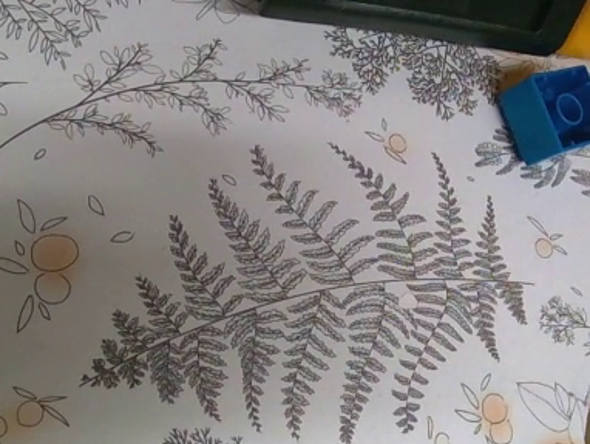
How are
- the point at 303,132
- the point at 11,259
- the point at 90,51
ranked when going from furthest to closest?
1. the point at 303,132
2. the point at 90,51
3. the point at 11,259

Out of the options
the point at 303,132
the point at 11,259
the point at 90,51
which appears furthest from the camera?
the point at 303,132

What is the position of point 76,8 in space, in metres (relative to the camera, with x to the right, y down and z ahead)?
(-0.071, -0.069, 0.189)

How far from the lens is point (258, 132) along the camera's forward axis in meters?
0.204

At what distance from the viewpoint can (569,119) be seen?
9.46 inches

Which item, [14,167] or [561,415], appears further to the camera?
[561,415]

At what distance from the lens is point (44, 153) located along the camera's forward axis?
175mm

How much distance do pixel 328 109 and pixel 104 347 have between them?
11.1cm

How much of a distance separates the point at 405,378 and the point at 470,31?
12.2 cm

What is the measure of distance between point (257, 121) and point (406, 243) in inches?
2.69

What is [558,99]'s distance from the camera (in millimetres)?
233

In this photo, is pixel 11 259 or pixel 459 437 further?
pixel 459 437

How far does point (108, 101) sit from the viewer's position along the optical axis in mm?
186

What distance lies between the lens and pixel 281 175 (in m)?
0.203

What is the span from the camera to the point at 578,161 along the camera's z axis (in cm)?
25.9

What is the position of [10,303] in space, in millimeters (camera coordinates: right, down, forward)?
(-78, 22, 163)

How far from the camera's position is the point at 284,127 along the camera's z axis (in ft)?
0.683

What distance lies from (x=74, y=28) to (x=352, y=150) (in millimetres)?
102

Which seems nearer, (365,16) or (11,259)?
(11,259)

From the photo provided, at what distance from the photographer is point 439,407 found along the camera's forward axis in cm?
20.7

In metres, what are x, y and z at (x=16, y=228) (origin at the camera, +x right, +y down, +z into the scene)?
(-0.079, 0.002, 0.168)

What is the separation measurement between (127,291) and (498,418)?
0.442ft

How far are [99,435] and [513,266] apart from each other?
158 millimetres
